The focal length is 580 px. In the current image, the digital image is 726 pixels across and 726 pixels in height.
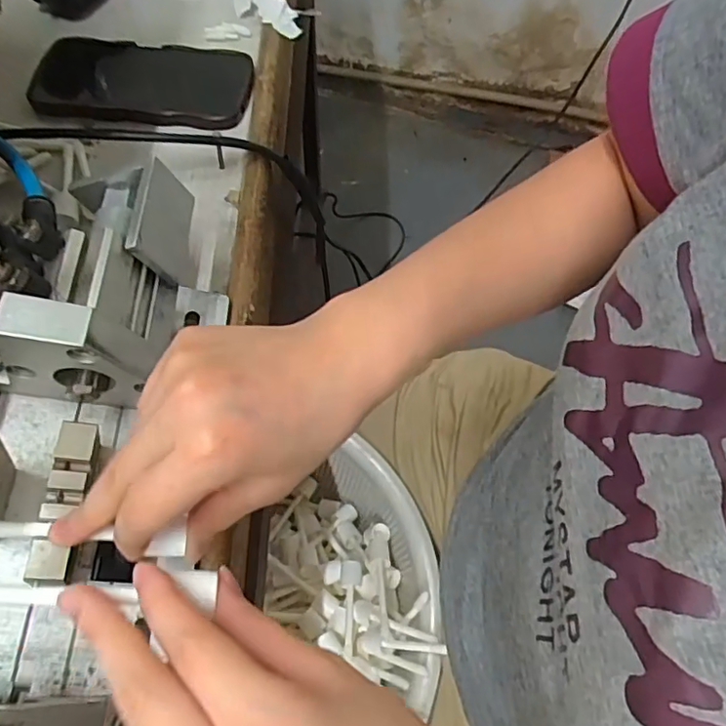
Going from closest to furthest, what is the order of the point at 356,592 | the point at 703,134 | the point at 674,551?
the point at 674,551 < the point at 703,134 < the point at 356,592

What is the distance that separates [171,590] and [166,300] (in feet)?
0.53

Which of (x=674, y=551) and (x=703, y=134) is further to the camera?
(x=703, y=134)

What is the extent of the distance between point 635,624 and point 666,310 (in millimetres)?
100

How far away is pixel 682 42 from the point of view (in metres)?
0.25

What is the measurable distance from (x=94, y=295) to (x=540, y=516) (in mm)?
230

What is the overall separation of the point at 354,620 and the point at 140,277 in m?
0.34

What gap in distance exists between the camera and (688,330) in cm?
18.6

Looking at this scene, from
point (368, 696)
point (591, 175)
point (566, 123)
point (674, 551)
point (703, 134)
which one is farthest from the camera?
point (566, 123)

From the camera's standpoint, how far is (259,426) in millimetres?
213

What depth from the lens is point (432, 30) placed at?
1395mm

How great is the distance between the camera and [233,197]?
426mm

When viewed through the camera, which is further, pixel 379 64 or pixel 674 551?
pixel 379 64

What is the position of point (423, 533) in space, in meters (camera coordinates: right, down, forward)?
(0.051, 0.142, 0.486)

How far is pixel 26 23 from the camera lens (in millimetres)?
509

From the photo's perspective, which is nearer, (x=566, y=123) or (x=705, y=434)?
(x=705, y=434)

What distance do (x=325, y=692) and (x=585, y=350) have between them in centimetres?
15.4

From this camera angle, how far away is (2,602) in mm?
260

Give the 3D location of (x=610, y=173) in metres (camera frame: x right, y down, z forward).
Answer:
(0.128, -0.098, 0.301)

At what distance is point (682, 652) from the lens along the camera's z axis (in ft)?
0.52

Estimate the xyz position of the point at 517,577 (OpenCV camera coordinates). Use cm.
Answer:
(7.3, 10.1, 27.4)

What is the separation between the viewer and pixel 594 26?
1238 mm

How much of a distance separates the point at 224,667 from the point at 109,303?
17.3 cm
